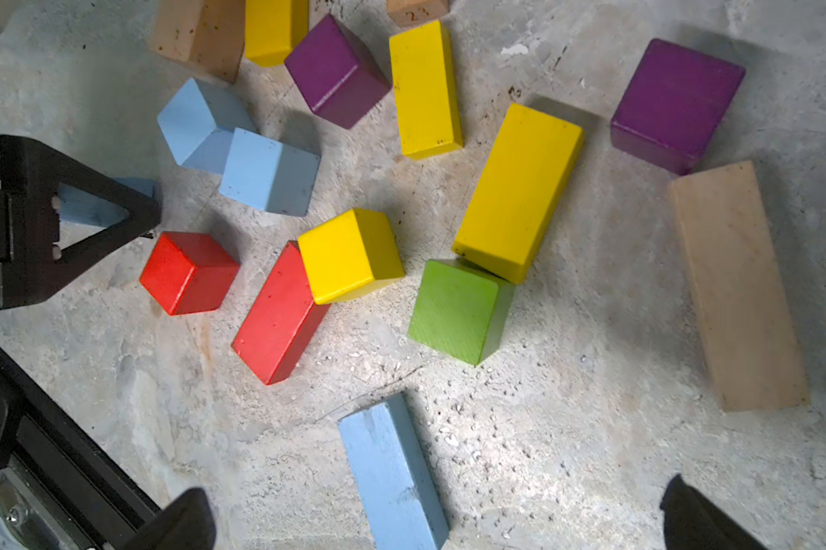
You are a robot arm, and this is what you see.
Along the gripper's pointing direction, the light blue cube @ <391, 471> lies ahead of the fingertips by 7 cm.
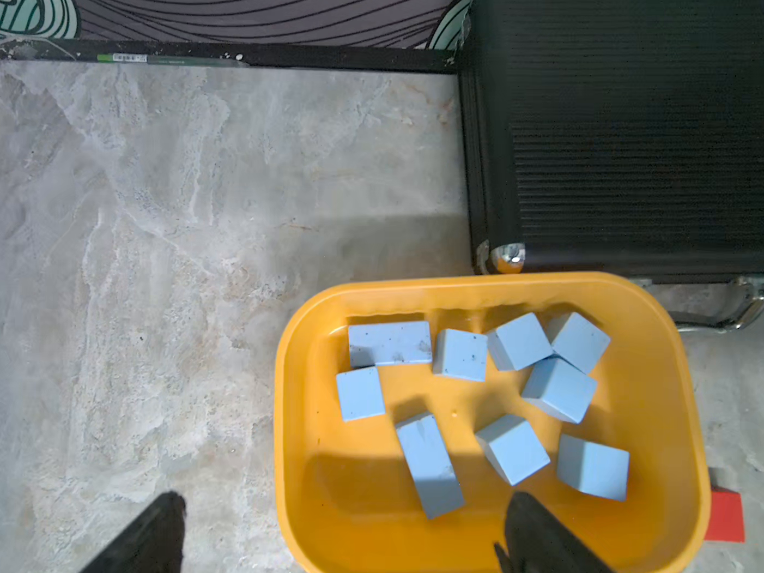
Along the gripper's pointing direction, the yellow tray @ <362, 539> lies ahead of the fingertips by 9 cm.
